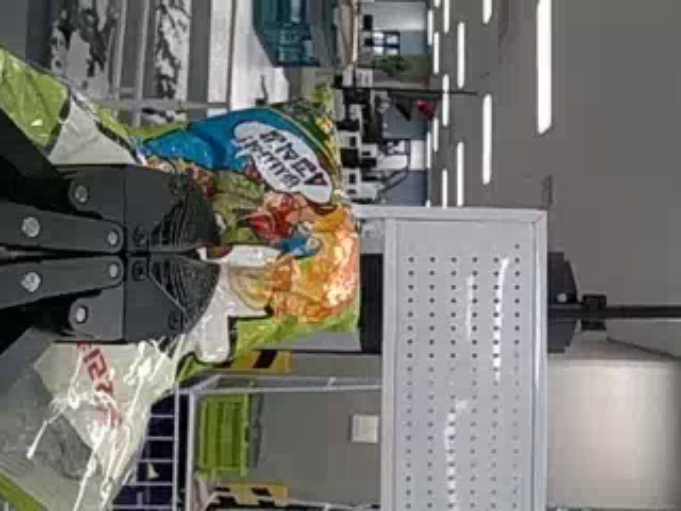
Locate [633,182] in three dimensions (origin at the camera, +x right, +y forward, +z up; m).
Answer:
(1.748, 2.611, 0.439)

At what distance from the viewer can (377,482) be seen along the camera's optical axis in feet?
6.993

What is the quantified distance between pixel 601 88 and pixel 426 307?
3.267 metres

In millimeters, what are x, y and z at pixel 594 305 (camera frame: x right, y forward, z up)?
(779, 1352, -153)

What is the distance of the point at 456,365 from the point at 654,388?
2.062 meters

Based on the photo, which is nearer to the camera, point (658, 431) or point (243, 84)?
point (243, 84)

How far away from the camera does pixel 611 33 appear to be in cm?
292.3

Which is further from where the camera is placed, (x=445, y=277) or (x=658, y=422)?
(x=658, y=422)

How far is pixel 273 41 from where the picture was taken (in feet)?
5.744

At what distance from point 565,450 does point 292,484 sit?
1288 mm

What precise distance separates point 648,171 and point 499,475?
8.535ft

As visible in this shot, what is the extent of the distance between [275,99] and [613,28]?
252.1 centimetres

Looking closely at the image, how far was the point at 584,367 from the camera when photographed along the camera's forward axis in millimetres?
2081

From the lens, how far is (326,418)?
7.206 feet

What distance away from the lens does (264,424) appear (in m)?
2.236

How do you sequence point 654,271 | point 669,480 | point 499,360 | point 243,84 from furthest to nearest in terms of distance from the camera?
point 654,271, point 669,480, point 243,84, point 499,360

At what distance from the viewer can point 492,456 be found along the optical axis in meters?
0.528

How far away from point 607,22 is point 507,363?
3.416 meters

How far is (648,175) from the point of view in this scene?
2.472 metres

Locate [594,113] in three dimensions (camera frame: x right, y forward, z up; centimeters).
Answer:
(180.2, 311.7, 100.4)

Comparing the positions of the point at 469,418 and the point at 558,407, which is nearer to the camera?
the point at 469,418

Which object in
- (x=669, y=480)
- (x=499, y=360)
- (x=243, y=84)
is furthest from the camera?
(x=669, y=480)

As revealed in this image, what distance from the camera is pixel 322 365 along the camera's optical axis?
2234 mm
